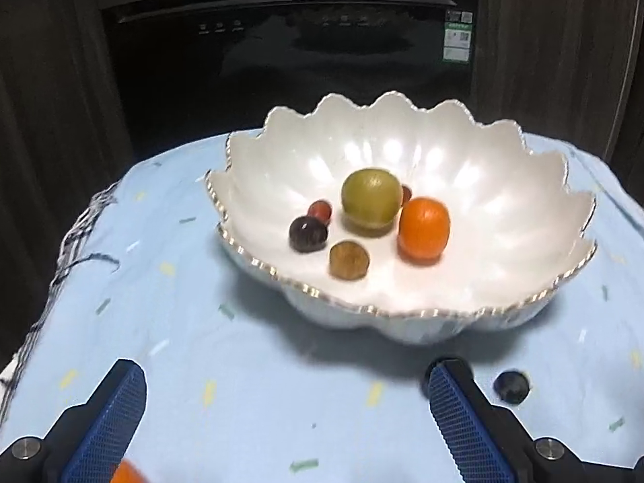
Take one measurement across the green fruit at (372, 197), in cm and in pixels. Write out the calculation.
Actual size ≈ 4.5 cm
Edges: (372, 168), (372, 230)
Size in the image = 230 − 168 = 62 px
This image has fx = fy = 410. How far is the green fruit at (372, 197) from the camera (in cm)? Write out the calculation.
Depth = focal length × actual size / size in the image = 410 × 4.5 / 62 = 29.8 cm
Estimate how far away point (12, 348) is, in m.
0.45
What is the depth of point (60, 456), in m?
0.07
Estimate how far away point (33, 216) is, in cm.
49.4
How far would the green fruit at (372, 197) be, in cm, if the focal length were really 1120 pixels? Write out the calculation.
Depth = focal length × actual size / size in the image = 1120 × 4.5 / 62 = 81.3 cm
